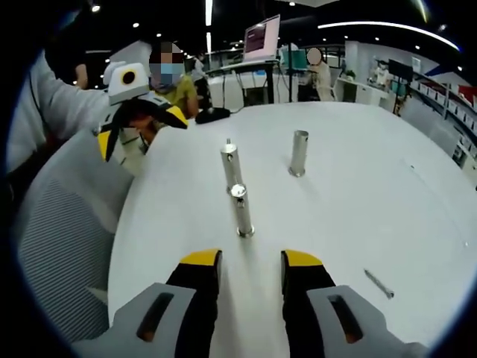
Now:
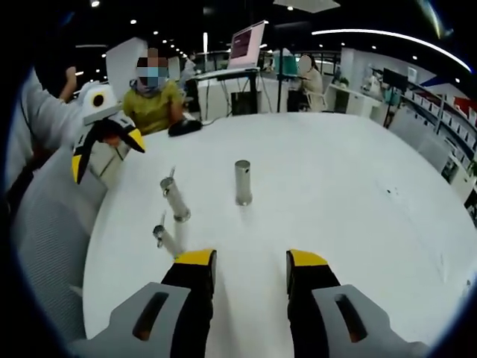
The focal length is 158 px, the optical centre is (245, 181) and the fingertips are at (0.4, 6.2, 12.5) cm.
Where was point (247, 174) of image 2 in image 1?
[306, 143]
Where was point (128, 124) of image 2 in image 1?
[164, 103]
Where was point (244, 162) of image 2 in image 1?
[302, 132]
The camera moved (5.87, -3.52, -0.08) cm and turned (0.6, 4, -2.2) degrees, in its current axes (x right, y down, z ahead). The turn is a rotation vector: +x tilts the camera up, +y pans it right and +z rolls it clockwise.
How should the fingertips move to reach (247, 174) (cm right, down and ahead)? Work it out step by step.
Same point in image 1: (306, 143)
Lens distortion: too large to triangulate
Depth by eye: about 19.5 cm
Right of the camera = (x - centre x) * depth / focal length = (247 - 245) * 19.5 / 158 = 0.2 cm
Down from the camera = (y - centre y) * depth / focal length = (174 - 181) * 19.5 / 158 = -0.9 cm
Offset = (right, down, depth) - fingertips = (0.2, -0.9, 19.5) - (0.4, 6.2, 12.5) = (-0.2, -7.1, 7.0) cm
Would the fingertips close on that exact spot? no
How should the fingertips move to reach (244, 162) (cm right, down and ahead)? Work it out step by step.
Same point in image 1: (302, 132)
Lens distortion: small
Corrected for the turn = (302, 132) rotated by (-0.6, -4, 2.2) degrees = (291, 137)
Shift in x = 291 - 244 = 47 px
Pixels from centre = 291 - 245 = 46 px
Depth = (focal length * move right - pixels from centre * move ahead) / shift = (158 * 5.87 - 46 * (-0.08)) / 47 = (927.46 - (-3.68)) / 47 = 931.14 / 47 = 19.8 cm
Right of the camera = (x - centre x) * depth / focal length = (244 - 245) * 19.8 / 158 = -0.1 cm
Down from the camera = (y - centre y) * depth / focal length = (162 - 181) * 19.8 / 158 = -2.4 cm
Offset = (right, down, depth) - fingertips = (-0.1, -2.4, 19.8) - (0.4, 6.2, 12.5) = (-0.5, -8.6, 7.3) cm
Would the fingertips close on that exact spot? no
